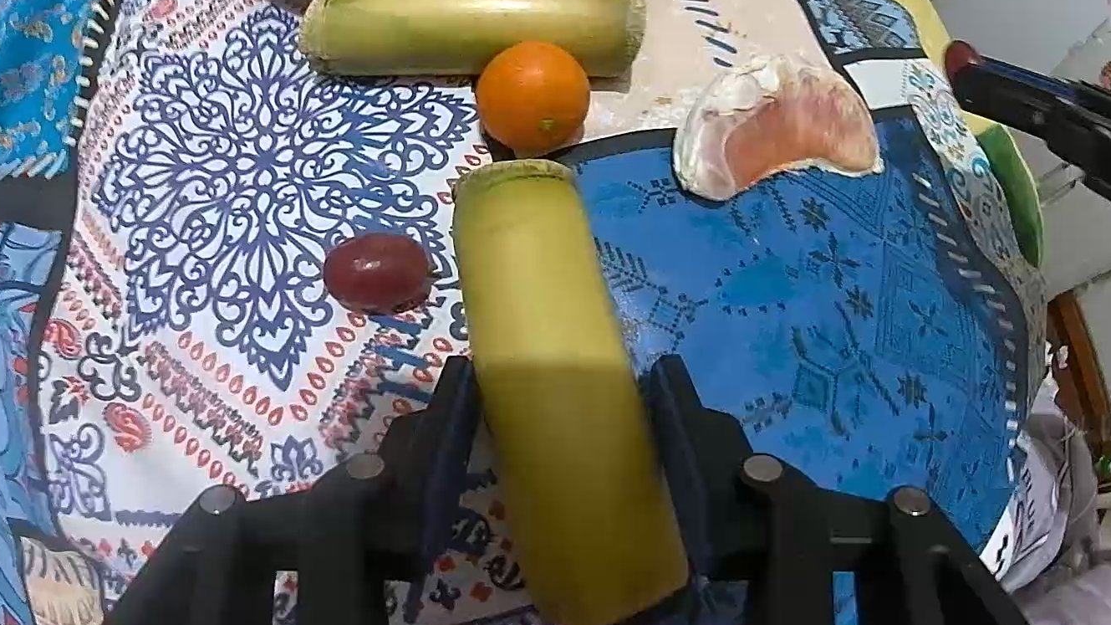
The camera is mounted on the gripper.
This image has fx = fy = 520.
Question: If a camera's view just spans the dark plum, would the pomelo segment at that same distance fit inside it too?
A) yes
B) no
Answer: B) no

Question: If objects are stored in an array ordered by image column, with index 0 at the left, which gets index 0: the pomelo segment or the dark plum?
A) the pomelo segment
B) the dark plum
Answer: B) the dark plum

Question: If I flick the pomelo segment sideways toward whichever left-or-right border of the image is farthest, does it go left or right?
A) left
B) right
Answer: A) left

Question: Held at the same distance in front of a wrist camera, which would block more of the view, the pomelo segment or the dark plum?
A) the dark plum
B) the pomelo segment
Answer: B) the pomelo segment

